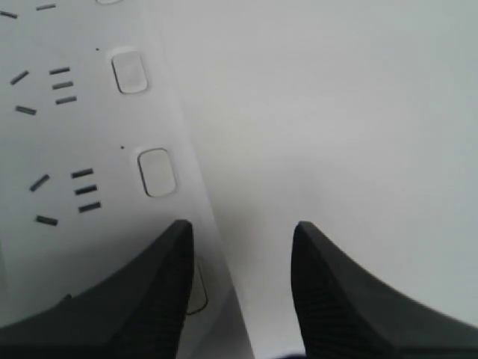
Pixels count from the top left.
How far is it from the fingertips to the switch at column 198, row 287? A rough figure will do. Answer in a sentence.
From the end effector fingertips to the switch at column 198, row 287 it is 2 centimeters.

